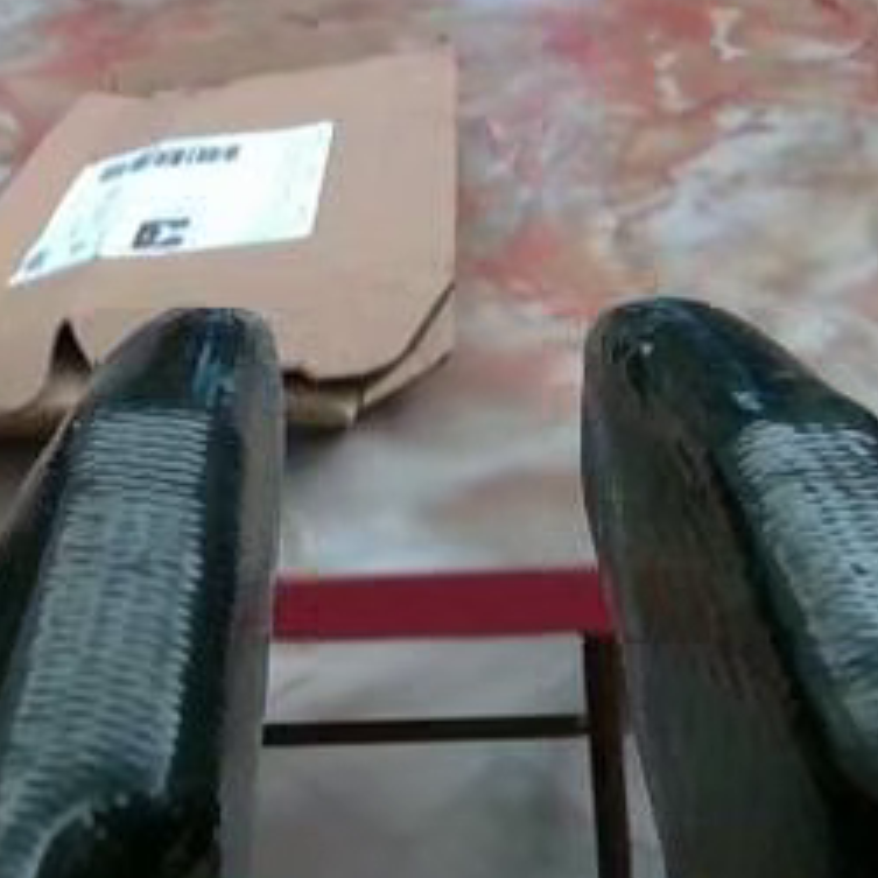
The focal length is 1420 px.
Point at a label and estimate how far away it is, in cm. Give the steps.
Pixel: (197, 190)
Edges: (51, 219), (323, 174)
Apparent size = √((323 − 51)² + (219 − 174)²) = 276 px
True size ≈ 9.6 cm
Depth = focal length × true size / apparent size = 1420 × 9.6 / 276 = 49.4 cm
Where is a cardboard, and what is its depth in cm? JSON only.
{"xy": [5, 341], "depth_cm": 40.4}
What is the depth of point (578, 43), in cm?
65.5
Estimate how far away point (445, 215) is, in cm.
43.4
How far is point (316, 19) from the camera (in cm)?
74.1
